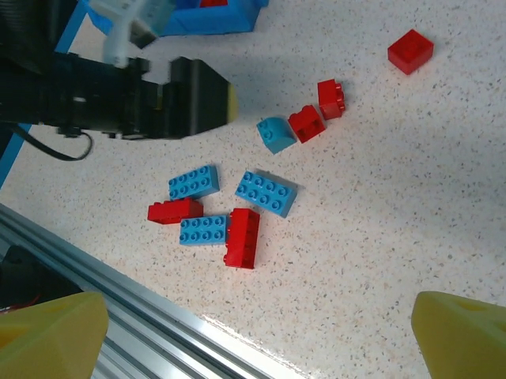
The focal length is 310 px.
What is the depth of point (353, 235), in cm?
31.2
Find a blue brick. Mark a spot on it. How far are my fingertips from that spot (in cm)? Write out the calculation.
Where the fingertips would meet: at (258, 307), depth ≈ 9.3 cm
Blue brick: at (261, 191), depth ≈ 34.8 cm
Ahead = object depth − fingertip depth = 34.8 − 9.3 = 25.5 cm
Right of the fingertips ≈ 0.7 cm
Down from the fingertips ≈ -3.6 cm
Total distance = √(ahead² + right² + down²) = √(25.5² + 0.7² + (-3.6)²) = 25.8 cm
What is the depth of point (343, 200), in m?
0.327
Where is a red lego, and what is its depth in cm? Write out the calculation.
Pixel: (413, 49)
Edge pixels: (399, 40), (422, 63)
Size in pixels = √((422 − 399)² + (63 − 40)²) = 33 px
Real size ≈ 3.5 cm
Distance from the camera = focal length × real size / size in pixels = 310 × 3.5 / 33 = 32.9 cm
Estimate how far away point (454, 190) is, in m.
0.286
